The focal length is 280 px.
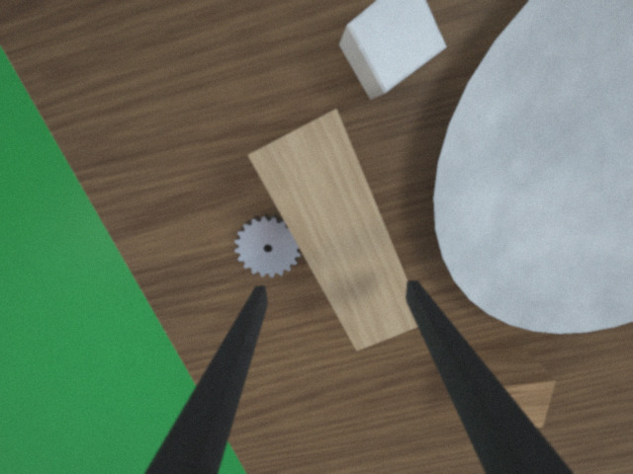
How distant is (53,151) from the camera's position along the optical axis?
0.743m

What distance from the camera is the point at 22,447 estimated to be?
1161mm

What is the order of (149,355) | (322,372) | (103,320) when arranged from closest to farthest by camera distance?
1. (322,372)
2. (103,320)
3. (149,355)

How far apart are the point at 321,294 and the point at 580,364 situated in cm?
22.4

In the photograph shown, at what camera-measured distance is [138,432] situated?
1151 mm

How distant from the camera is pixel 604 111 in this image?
15.1 cm

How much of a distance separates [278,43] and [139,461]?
1.713m

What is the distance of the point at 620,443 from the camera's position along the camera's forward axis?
0.266 m

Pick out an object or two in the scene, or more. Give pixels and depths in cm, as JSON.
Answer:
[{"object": "cube", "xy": [391, 42], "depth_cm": 11.4}, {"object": "gear", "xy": [263, 254], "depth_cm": 17.0}, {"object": "plate", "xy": [545, 171], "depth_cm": 16.2}, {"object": "block", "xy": [337, 227], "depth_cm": 12.5}]

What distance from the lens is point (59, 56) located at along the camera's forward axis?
137 mm

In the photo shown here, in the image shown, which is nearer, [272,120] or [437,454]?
[272,120]

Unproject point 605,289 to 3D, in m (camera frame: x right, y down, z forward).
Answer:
(0.195, 0.036, 0.186)

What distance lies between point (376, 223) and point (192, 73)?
0.395 feet

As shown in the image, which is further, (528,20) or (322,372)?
(322,372)

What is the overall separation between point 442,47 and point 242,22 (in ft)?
0.308

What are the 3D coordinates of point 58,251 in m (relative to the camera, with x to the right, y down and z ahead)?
(-0.789, 0.044, 0.847)

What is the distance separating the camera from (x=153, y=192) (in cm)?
16.3

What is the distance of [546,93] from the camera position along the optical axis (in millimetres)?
146
